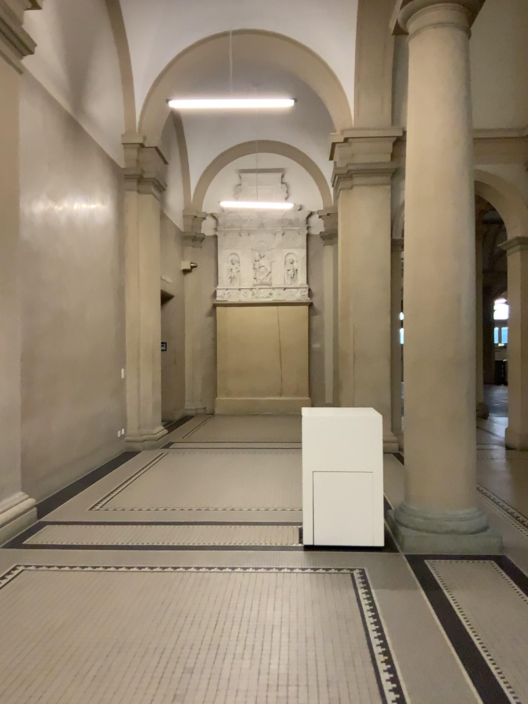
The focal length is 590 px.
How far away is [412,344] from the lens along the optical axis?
4477mm

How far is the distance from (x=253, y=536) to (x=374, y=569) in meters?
1.02

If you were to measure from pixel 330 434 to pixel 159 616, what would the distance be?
1760mm

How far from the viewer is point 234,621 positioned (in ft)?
10.5

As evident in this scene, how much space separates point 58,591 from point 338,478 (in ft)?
6.69

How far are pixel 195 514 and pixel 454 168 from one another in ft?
11.3

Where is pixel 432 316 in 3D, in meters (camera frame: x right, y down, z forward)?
(1.25, -0.25, 4.41)

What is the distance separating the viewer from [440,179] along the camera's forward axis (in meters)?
4.39

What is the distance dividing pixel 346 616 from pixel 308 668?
0.57 metres

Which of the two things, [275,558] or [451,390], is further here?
[451,390]

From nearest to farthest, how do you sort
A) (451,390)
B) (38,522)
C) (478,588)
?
(478,588) < (451,390) < (38,522)

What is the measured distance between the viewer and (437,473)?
4410 millimetres

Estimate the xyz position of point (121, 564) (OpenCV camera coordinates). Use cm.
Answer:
(-99, 147, 402)

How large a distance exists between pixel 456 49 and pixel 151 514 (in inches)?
174

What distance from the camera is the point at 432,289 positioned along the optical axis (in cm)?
441

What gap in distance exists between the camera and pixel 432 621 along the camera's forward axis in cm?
318

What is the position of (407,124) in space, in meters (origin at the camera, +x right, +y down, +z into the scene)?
(1.13, -1.79, 4.64)

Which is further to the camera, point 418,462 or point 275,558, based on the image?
point 418,462

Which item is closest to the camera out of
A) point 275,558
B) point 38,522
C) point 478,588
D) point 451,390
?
point 478,588

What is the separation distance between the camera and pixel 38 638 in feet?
9.96

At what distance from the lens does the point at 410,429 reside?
4531 mm

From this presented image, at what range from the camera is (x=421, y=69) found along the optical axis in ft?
14.9

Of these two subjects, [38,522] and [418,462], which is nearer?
[418,462]
